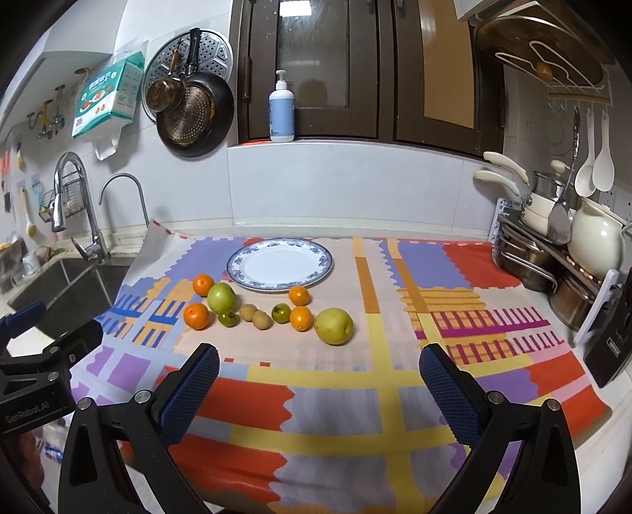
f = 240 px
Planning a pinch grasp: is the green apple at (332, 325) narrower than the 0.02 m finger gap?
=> No.
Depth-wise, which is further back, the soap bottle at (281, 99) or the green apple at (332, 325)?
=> The soap bottle.
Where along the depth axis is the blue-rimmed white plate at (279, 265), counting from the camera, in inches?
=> 19.5 in.
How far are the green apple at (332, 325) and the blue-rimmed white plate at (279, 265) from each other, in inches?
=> 9.3 in.
